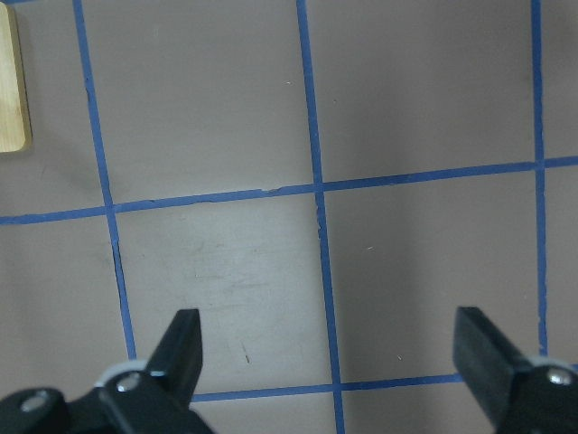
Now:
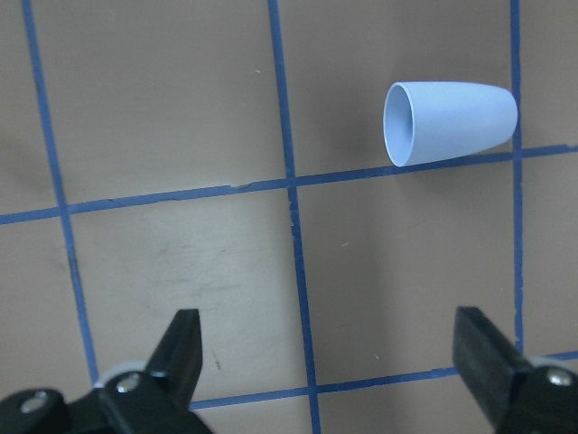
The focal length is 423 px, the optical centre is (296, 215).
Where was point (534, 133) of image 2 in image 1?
[556, 144]
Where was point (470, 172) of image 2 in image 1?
[492, 180]
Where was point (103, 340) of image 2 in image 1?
[141, 331]
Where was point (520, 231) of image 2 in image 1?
[543, 239]
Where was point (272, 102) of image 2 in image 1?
[302, 112]
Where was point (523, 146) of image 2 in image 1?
[545, 157]
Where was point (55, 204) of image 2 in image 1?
[102, 204]
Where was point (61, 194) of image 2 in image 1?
[108, 195]
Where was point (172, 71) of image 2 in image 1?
[212, 84]
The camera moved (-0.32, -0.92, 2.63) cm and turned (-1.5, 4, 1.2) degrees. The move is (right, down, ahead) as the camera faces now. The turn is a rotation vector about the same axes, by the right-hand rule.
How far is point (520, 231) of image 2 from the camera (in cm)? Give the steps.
Match in image 1: (543, 239)
Lens distortion: small
With the camera's turn undone = (543, 239) rotated by (1.5, -4, -1.2) degrees = (505, 223)
Shift in x = 505 - 520 = -15 px
Pixels from centre = 505 - 296 = 209 px
Depth = (focal length × move right - pixels from centre × move ahead) / shift = (423 × (-0.32) - 209 × 2.63) / (-15) = (-135.36 - 549.67) / (-15) = -685.03 / (-15) = 45.7 cm
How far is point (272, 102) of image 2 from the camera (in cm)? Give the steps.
Match in image 1: (302, 112)
Lens distortion: small
With the camera's turn undone = (302, 112) rotated by (1.5, -4, -1.2) degrees = (270, 100)
Shift in x = 270 - 272 = -2 px, too small to triangulate
Depth by eye ≈ 42.7 cm
